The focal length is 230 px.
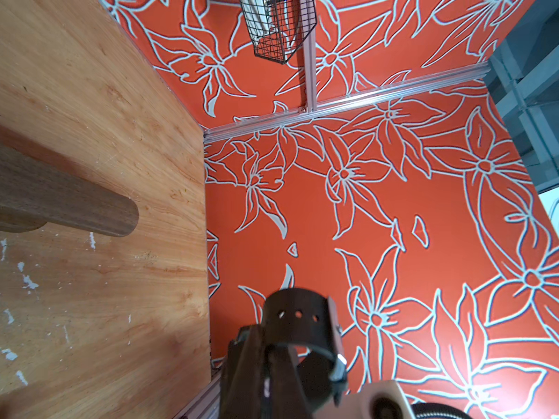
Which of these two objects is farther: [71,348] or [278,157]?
[278,157]

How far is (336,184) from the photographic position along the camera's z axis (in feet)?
2.56

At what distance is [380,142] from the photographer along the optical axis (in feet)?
2.59

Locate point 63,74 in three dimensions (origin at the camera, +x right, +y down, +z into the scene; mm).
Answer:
(-320, -188, 323)

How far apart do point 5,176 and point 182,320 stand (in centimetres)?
44.3

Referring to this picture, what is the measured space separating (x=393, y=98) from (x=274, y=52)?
0.47 metres

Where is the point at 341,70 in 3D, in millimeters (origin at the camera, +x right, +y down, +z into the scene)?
(184, -392, 707)

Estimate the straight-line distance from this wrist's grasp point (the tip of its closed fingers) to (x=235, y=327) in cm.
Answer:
70.0

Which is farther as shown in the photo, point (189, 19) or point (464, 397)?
point (464, 397)

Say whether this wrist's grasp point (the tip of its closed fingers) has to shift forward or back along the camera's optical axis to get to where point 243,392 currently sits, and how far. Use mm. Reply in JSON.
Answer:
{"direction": "back", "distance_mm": 33}

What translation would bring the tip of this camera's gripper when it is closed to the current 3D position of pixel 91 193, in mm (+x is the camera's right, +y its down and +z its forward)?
(-203, -64, 152)

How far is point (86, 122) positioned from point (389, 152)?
78.4 cm

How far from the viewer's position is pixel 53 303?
0.27m

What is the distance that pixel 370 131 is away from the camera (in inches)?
31.73

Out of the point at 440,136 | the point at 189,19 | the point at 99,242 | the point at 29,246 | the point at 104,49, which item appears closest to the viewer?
the point at 29,246

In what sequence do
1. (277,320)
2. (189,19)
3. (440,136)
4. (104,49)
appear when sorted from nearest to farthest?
(277,320), (104,49), (189,19), (440,136)

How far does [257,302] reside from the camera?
2.393 ft

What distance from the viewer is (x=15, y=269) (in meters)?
0.24

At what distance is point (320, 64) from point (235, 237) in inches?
22.09

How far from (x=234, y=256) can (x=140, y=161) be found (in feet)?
1.36

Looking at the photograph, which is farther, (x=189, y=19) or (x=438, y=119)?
(x=438, y=119)

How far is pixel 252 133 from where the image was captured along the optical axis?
0.88 meters

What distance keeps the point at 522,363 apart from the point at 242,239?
746 millimetres

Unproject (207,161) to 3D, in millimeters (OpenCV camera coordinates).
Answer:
(-277, -175, 885)

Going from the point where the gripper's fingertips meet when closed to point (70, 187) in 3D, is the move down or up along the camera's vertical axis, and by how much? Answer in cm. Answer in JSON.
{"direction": "up", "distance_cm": 6.9}

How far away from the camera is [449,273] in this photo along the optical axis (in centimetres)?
65.6

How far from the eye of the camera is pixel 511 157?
70.9 cm
